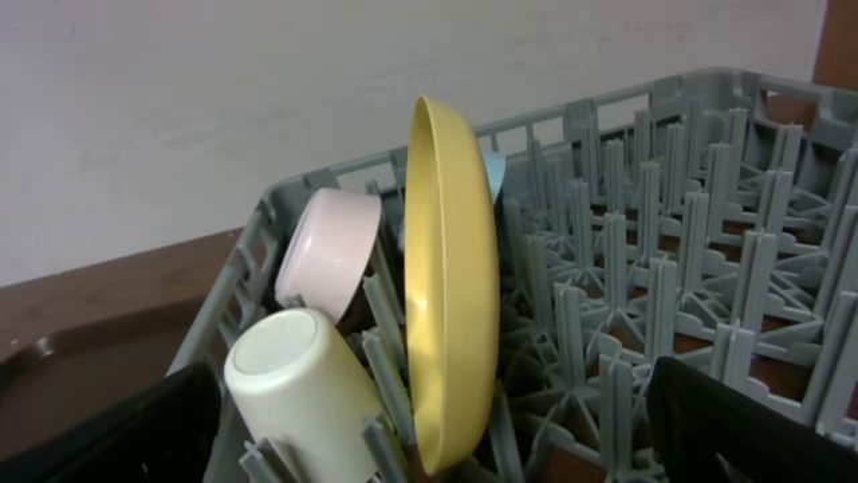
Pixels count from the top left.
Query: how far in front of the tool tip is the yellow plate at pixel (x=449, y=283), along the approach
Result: 4.9 centimeters
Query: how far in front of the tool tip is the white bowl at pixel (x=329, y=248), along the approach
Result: 20.1 centimeters
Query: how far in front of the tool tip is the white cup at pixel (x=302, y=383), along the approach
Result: 8.3 centimeters
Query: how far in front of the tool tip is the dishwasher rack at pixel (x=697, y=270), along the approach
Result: 19.5 centimeters
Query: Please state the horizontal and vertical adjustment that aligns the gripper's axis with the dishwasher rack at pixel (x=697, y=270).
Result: 18.9 centimeters right / 7.4 centimeters down
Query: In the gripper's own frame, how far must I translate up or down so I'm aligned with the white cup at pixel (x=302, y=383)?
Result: 7.3 centimeters down
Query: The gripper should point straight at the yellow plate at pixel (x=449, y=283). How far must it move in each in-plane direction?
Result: 0.8 centimeters right / 0.1 centimeters up
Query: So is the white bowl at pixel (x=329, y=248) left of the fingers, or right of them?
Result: left
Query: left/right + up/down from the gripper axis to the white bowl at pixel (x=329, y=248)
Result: 6.8 centimeters left / 6.1 centimeters down
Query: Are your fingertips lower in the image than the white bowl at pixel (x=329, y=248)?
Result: yes
